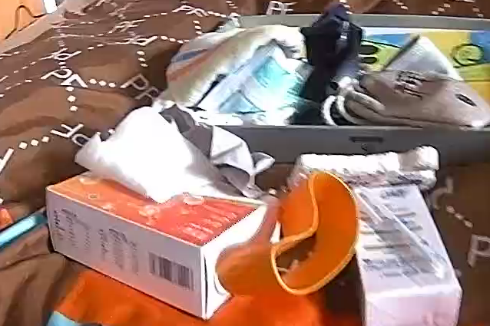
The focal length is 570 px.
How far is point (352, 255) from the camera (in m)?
0.333
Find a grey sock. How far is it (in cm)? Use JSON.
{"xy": [411, 104], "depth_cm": 42.1}
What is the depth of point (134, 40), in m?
0.543
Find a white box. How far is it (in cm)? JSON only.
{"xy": [403, 265], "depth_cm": 31.4}
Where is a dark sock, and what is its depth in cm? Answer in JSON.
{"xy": [330, 43], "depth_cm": 44.4}
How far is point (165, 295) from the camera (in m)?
0.312
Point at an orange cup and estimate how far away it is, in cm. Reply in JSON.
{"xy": [311, 235], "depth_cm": 34.1}
